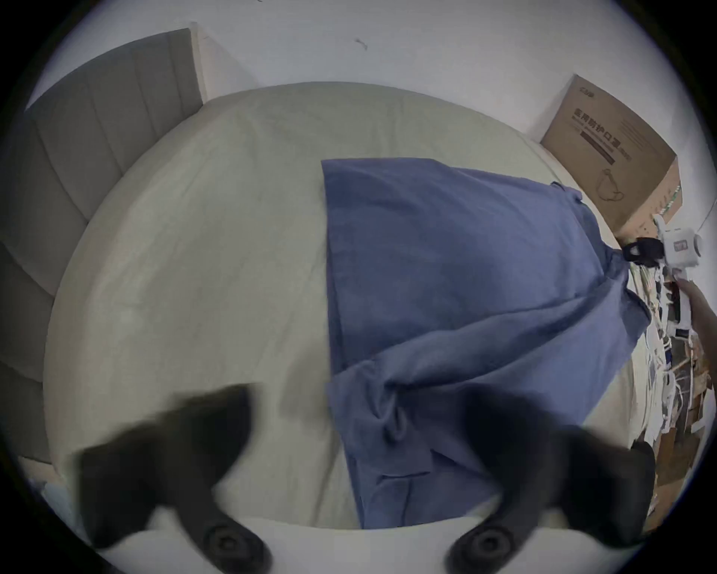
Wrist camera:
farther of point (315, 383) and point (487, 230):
point (487, 230)
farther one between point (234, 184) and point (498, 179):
point (498, 179)
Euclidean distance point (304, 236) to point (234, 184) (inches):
4.8
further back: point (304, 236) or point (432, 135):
point (432, 135)
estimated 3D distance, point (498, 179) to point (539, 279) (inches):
7.0
